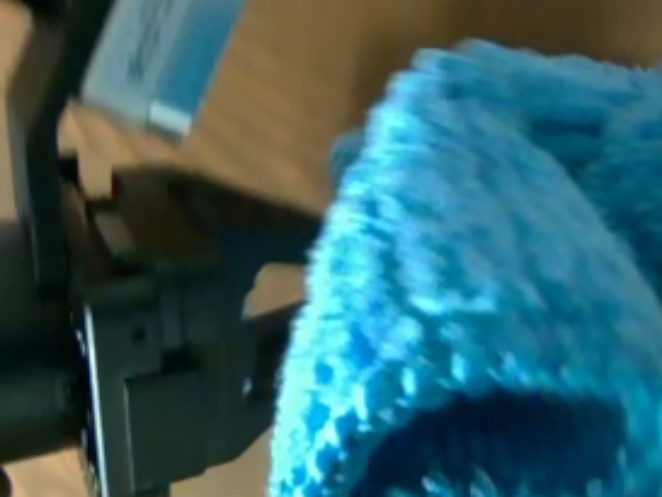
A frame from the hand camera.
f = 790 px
Depth reading at the surface at 316,54, in m? Round it. Just the number.
0.27
The surface at 517,459 or the surface at 166,296: which one is nearer the camera?
surface at 517,459
So how far is the surface at 343,490 from the surface at 44,30, in m? Round it. Just the number.
0.12
Tell me how much more distant the surface at 44,30 is than the surface at 367,396. [m] Round it. Just the number.
0.08
Report the point-to-point distance between the surface at 367,396 and the surface at 166,296. [m] Round it. Just the number.
0.09
Tell me the distance from the viewpoint to the surface at 343,490. [m] Round it. Just the number.
0.08
Depth estimate for the surface at 107,469, please. [m] Round it. Just the number.
0.16
Any idea how far the surface at 316,54 is from the surface at 517,459, in m? Round it. Just the number.
0.21
